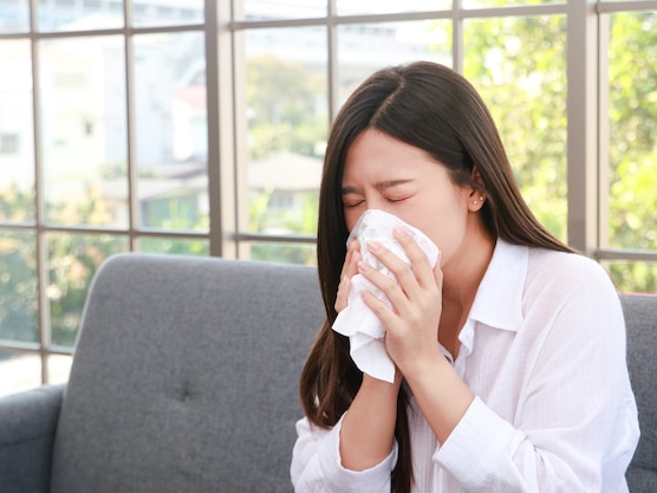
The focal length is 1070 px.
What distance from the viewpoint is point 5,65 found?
3.66 meters

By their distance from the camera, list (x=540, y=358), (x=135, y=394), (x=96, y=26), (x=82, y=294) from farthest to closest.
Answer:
(x=82, y=294) > (x=96, y=26) > (x=135, y=394) > (x=540, y=358)

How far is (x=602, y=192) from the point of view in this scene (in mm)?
2398

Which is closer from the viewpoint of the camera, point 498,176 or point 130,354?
point 498,176

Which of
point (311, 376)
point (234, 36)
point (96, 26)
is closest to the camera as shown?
point (311, 376)

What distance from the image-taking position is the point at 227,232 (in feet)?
9.61

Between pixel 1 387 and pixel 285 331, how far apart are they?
7.56 feet

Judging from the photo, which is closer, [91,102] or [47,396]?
[47,396]

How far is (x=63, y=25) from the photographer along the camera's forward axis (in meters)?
3.50

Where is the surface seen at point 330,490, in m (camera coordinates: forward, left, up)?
(1.56, 0.00, -0.36)

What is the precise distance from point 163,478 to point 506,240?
3.41 feet

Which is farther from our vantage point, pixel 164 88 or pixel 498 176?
pixel 164 88

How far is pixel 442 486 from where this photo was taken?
1529 mm

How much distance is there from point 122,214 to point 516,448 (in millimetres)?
2941

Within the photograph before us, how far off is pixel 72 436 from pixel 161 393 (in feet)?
0.83

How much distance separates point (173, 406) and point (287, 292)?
1.16ft

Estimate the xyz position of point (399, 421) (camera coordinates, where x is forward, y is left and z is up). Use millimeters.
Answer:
(1578, -106, -259)

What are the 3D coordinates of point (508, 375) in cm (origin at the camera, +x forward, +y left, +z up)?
(147, -25, -18)

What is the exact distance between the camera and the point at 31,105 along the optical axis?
3651 mm

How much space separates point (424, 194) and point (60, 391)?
4.47 feet

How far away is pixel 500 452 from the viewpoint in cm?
133

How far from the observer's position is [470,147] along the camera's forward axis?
144cm

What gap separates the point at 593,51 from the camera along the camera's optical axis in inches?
92.1
